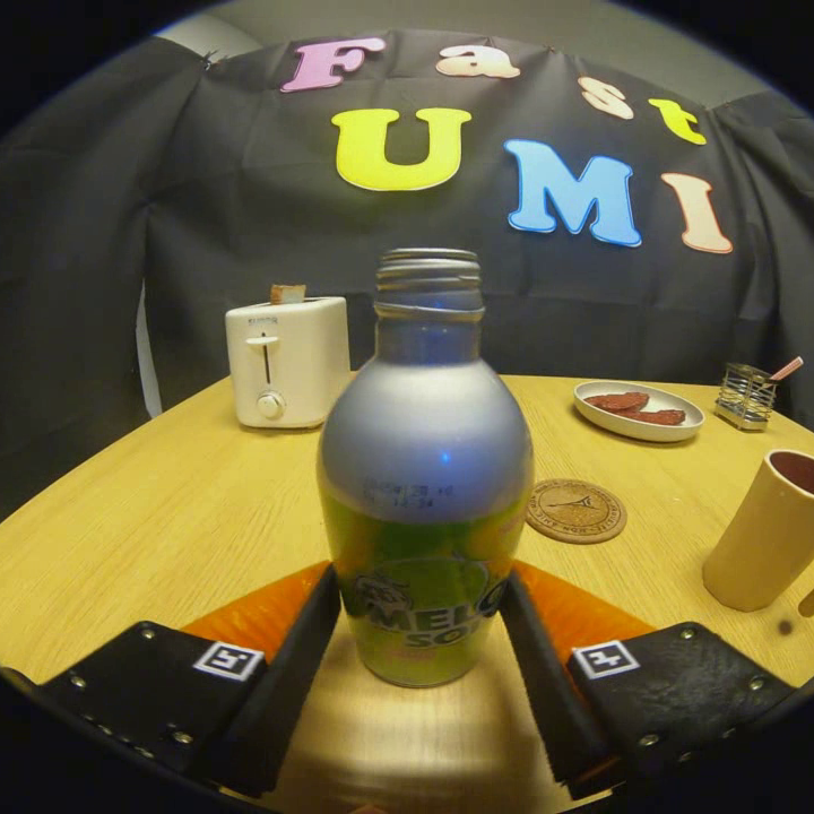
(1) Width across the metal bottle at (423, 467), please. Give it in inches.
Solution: 2.2 inches
